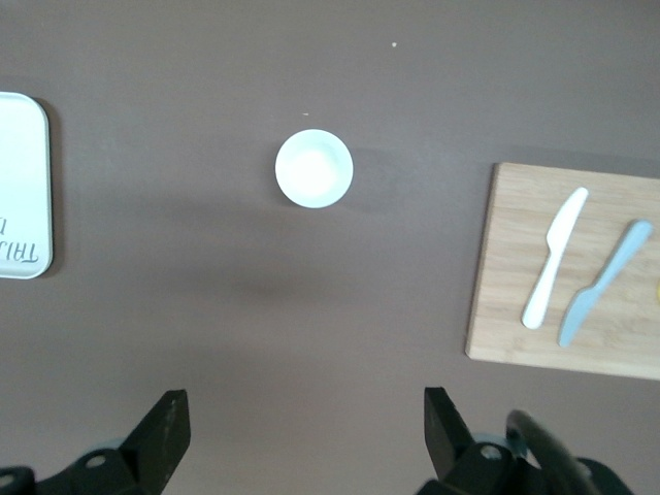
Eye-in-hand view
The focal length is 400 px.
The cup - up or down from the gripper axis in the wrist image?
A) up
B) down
A
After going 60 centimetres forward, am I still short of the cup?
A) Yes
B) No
B
